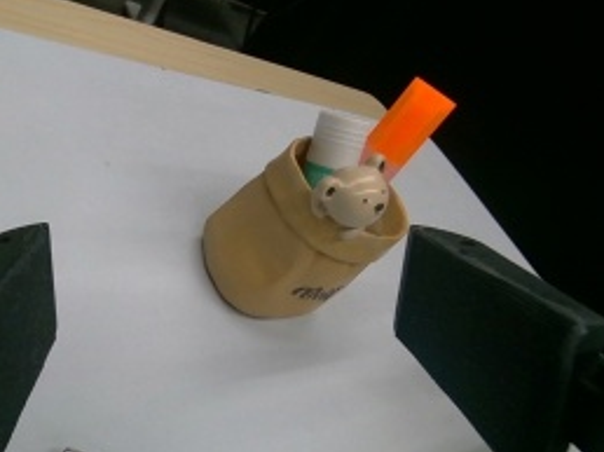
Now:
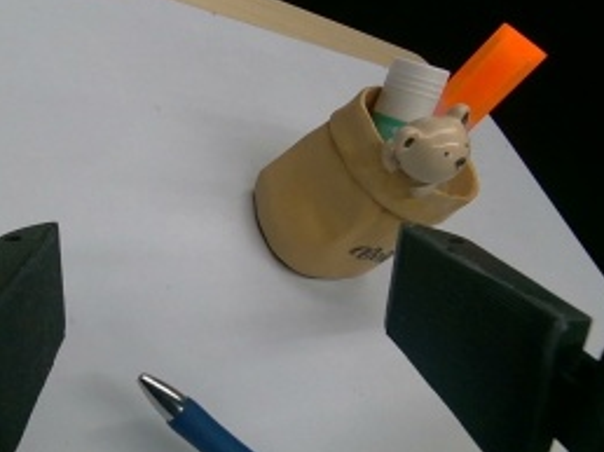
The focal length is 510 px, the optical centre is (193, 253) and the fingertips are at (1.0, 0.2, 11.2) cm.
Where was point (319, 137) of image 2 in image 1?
[256, 186]
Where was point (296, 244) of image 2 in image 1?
[241, 287]
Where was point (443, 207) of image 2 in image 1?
[374, 247]
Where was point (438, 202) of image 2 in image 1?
[368, 243]
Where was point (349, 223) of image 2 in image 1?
[288, 266]
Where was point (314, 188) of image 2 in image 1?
[254, 234]
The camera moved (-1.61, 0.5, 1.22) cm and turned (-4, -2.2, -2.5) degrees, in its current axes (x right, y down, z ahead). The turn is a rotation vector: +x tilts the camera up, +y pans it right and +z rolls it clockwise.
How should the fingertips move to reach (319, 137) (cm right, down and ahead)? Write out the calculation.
In image 1: (256, 186)
Lens distortion: small
With the camera's turn undone = (256, 186) rotated by (4, 2.2, 2.5) degrees = (281, 152)
Shift in x = 281 − 319 = -38 px
Pixels from centre = 281 − 193 = 88 px
Depth = (focal length × move right − pixels from centre × move ahead) ÷ shift = (510 × (-1.61) − 88 × 1.22) ÷ (-38) = (-821.1 − 107.36) ÷ (-38) = -928.46 ÷ (-38) = 24.4 cm
Right of the camera = (x − centre x) × depth ÷ focal length = (319 − 193) × 24.4 ÷ 510 = 6.0 cm
Down from the camera = (y − centre y) × depth ÷ focal length = (137 − 253) × 24.4 ÷ 510 = -5.5 cm
Offset = (right, down, depth) − fingertips = (6.0, -5.5, 24.4) − (1.0, 0.2, 11.2) = (5.0, -5.7, 13.2) cm
If I closed now, would that point be between the fingertips? no
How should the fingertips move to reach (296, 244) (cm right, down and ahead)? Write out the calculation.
In image 1: (241, 287)
Lens distortion: small
With the camera's turn undone = (241, 287) rotated by (4, 2.2, 2.5) degrees = (260, 254)
Shift in x = 260 − 296 = -36 px
Pixels from centre = 260 − 193 = 67 px
Depth = (focal length × move right − pixels from centre × move ahead) ÷ shift = (510 × (-1.61) − 67 × 1.22) ÷ (-36) = (-821.1 − 81.74) ÷ (-36) = -902.84 ÷ (-36) = 25.1 cm
Right of the camera = (x − centre x) × depth ÷ focal length = (296 − 193) × 25.1 ÷ 510 = 5.1 cm
Down from the camera = (y − centre y) × depth ÷ focal length = (244 − 253) × 25.1 ÷ 510 = -0.4 cm
Offset = (right, down, depth) − fingertips = (5.1, -0.4, 25.1) − (1.0, 0.2, 11.2) = (4.1, -0.6, 13.9) cm
If I closed now, would that point be between the fingertips? no
